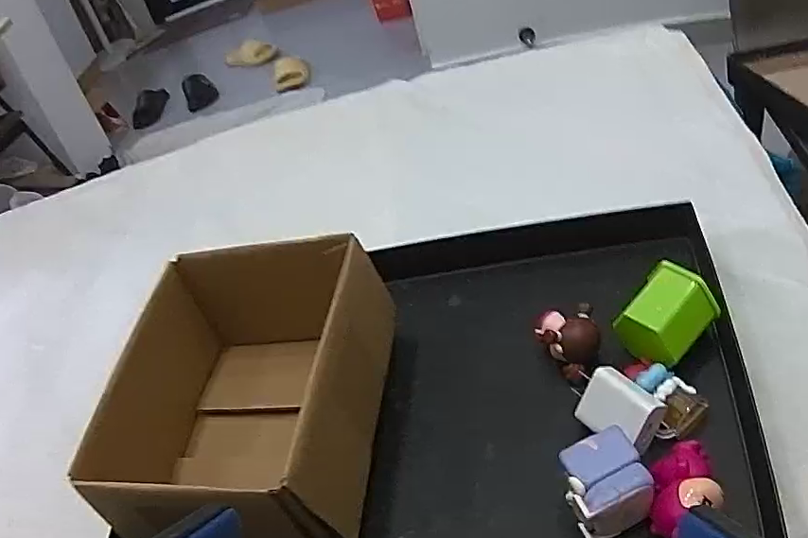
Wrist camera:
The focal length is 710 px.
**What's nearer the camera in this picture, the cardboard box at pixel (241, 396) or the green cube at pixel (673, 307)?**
It looks like the green cube is nearer.

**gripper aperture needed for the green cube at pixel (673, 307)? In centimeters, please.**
6.4 cm, roughly.

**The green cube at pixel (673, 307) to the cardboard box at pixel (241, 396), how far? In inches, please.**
12.2 in or so.

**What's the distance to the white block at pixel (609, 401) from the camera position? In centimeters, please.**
It's roughly 40.8 cm from the lens.

